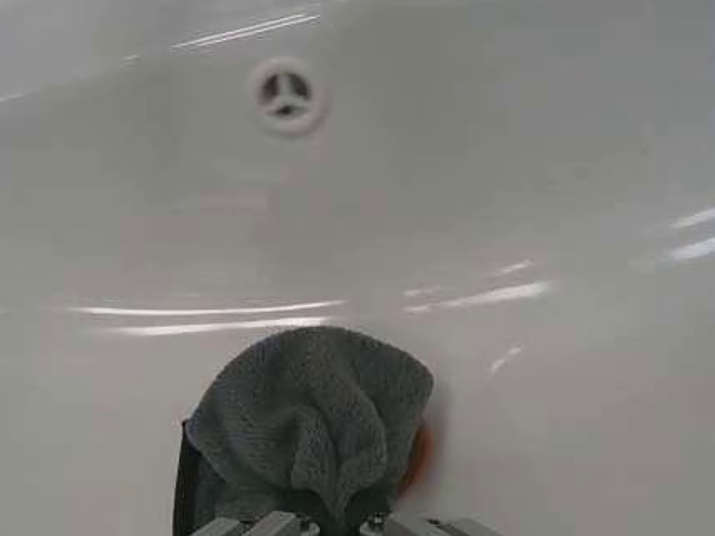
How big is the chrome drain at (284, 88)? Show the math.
Actual span ~ 2.8 cm
Endpoints: (273, 59), (303, 133)
Apparent span = sqrt((303 - 273)**2 + (133 - 59)**2) = 80 px
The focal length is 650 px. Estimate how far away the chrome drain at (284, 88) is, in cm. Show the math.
Depth = focal length * actual span / apparent span = 650 * 2.8 / 80 = 22.7 cm
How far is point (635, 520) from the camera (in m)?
0.217
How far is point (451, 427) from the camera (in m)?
0.250
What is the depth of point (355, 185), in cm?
25.6
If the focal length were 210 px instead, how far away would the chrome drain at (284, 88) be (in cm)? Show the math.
Depth = focal length * actual span / apparent span = 210 * 2.8 / 80 = 7.3 cm
